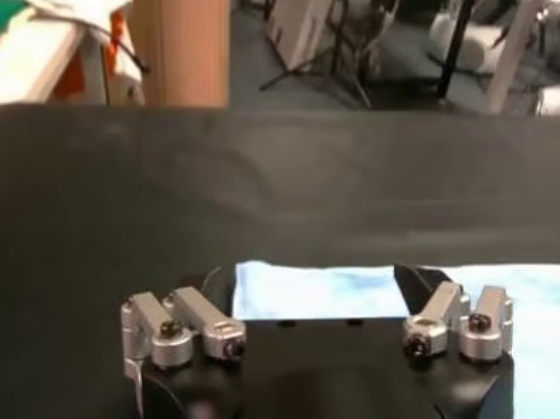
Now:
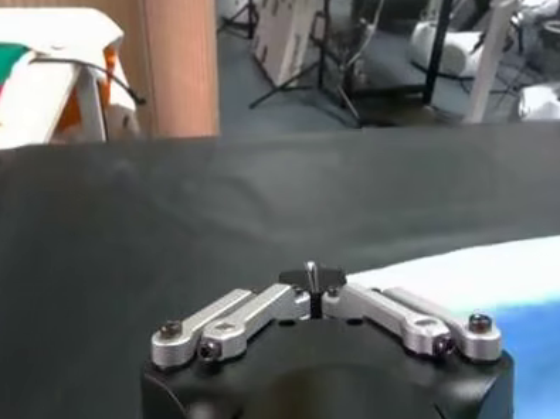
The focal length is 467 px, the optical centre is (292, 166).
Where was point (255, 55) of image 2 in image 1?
[270, 37]
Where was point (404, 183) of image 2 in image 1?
[419, 171]
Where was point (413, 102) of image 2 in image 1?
[427, 95]
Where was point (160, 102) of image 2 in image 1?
[169, 76]
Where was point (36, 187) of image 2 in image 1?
[19, 147]
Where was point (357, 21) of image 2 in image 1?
[376, 9]
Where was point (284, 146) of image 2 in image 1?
[291, 123]
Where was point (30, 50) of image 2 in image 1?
[30, 5]
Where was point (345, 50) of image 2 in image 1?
[361, 36]
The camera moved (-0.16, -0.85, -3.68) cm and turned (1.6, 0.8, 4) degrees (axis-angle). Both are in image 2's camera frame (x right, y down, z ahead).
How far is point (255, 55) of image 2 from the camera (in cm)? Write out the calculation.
Match in image 1: (270, 37)
Lens distortion: small
With the camera's turn undone = (270, 37) rotated by (-1.6, -0.8, -4) degrees = (255, 53)
Disparity in y = 53 − 55 = -2 px, too small to triangulate
Estimated depth ≈ 307.8 cm
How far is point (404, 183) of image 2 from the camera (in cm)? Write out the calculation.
Match in image 1: (419, 171)
Lens distortion: small
With the camera's turn undone = (419, 171) rotated by (-1.6, -0.8, -4) degrees = (413, 175)
Disparity in x = 413 − 404 = 9 px, too small to triangulate
Estimated depth ≈ 45.9 cm
